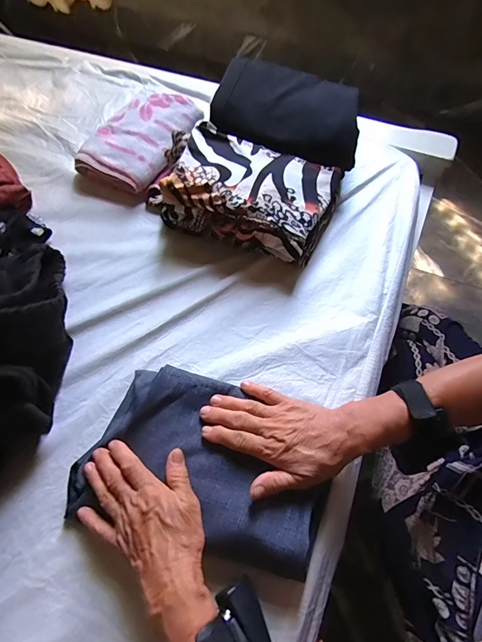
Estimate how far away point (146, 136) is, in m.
0.59
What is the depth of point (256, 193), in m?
0.52
